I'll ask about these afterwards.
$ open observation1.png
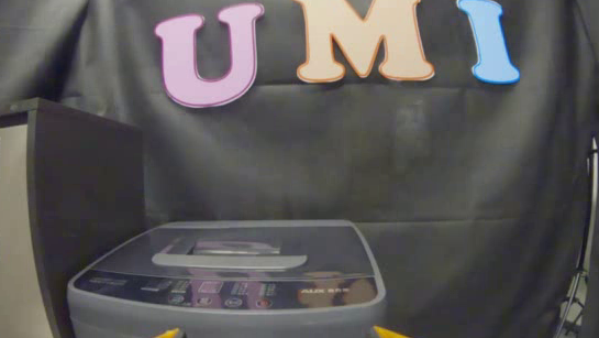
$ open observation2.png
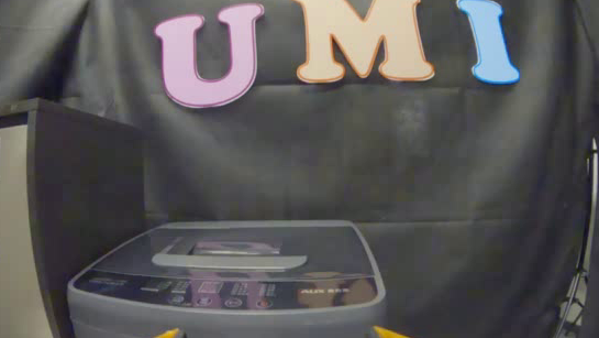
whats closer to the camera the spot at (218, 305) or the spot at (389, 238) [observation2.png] the spot at (218, 305)
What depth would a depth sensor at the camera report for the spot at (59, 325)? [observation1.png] roughly 13.2 inches
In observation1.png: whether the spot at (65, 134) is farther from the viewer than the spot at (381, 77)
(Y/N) N
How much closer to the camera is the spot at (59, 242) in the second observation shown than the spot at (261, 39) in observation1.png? 17.9 inches
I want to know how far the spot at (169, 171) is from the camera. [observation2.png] roughly 35.1 inches
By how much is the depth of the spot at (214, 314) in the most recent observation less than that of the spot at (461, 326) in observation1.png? 20.9 inches
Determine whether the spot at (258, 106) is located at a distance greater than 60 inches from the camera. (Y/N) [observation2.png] N
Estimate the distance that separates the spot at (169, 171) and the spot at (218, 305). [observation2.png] roughly 25.4 inches
